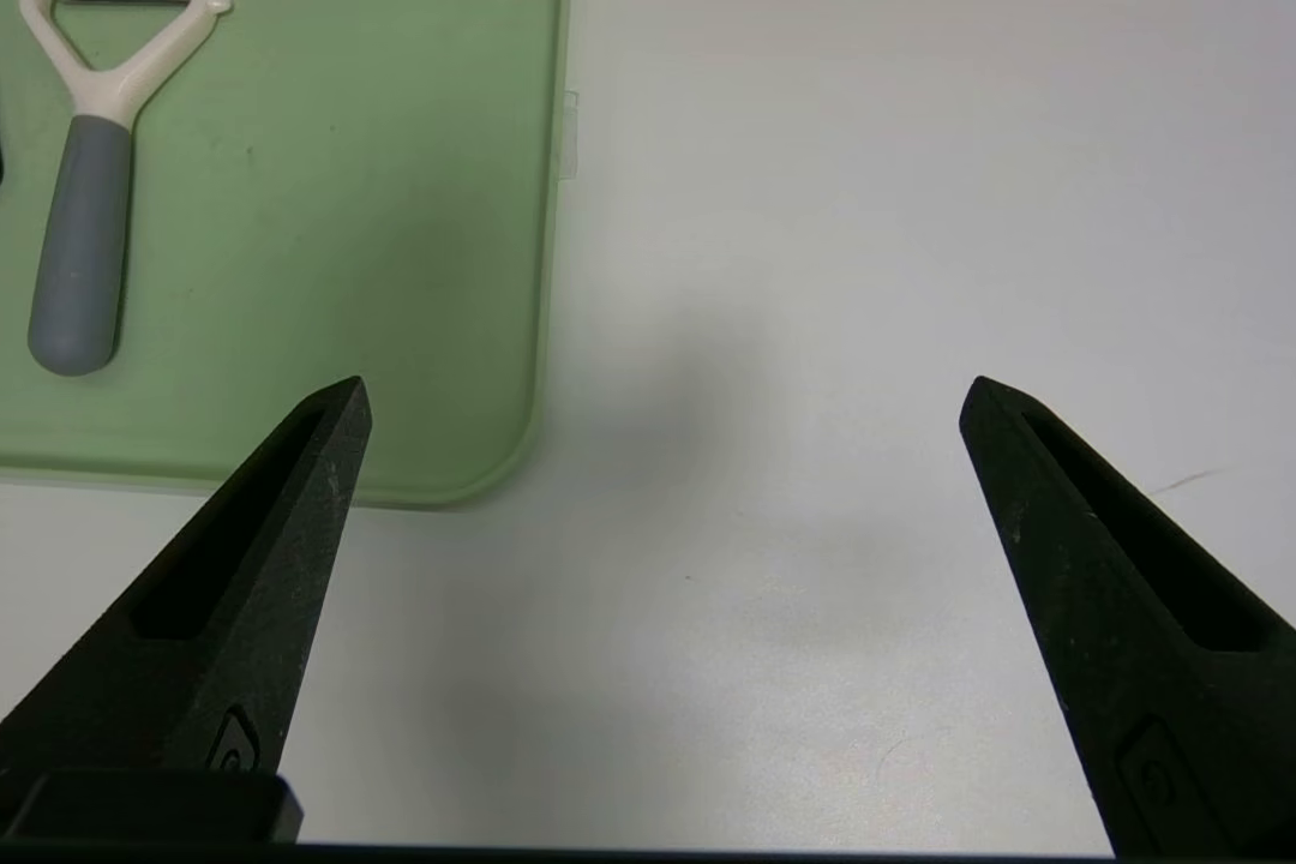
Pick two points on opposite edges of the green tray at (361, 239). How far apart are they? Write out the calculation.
Actual size: about 14.8 cm
Edges: (192, 55), (192, 479)
Size in the image = 479 - 55 = 424 px
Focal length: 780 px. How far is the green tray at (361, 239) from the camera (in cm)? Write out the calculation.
Distance from the camera = focal length * actual size / size in the image = 780 * 14.8 / 424 = 27.2 cm
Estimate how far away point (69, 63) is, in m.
0.259
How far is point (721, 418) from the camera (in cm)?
24.9
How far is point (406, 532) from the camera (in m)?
0.253
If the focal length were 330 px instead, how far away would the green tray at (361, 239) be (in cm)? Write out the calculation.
Distance from the camera = focal length * actual size / size in the image = 330 * 14.8 / 424 = 11.5 cm
